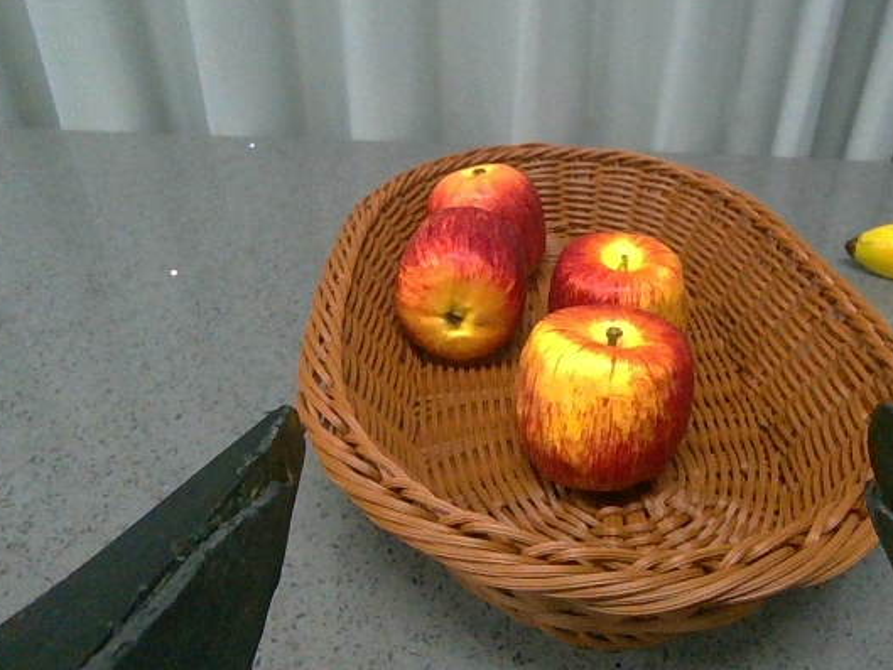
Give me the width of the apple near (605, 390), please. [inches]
2.5 inches

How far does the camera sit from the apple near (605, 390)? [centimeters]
22.8 centimeters

